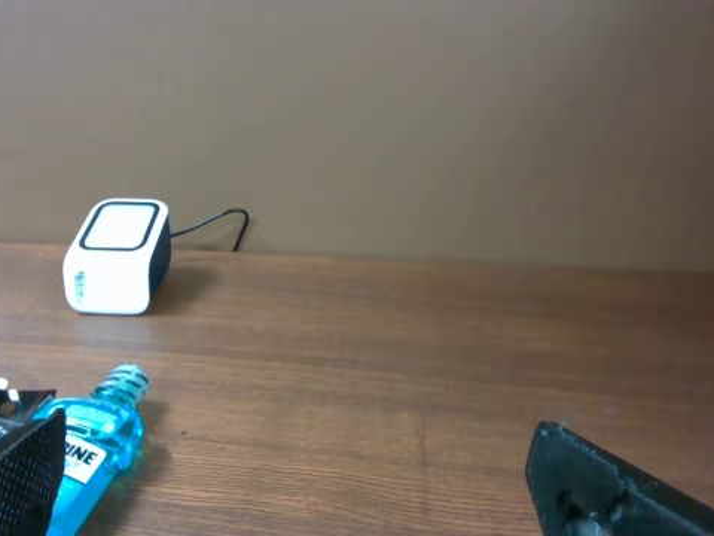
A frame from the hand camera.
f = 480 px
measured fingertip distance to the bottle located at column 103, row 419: 0.252 meters.
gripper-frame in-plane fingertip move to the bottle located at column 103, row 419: Left by 0.124 meters, down by 0.144 meters.
